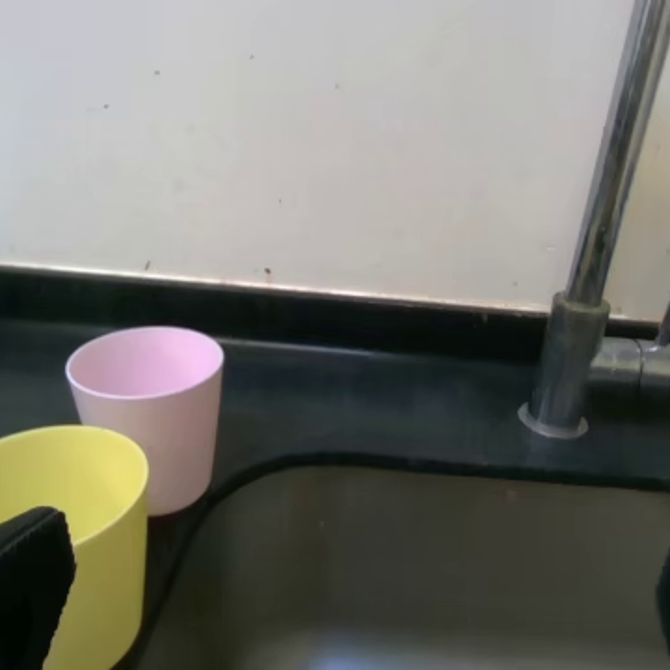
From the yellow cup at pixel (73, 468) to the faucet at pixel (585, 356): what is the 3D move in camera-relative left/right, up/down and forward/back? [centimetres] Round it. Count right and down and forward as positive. (27, -4, 14)
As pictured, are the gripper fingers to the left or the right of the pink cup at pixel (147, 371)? right
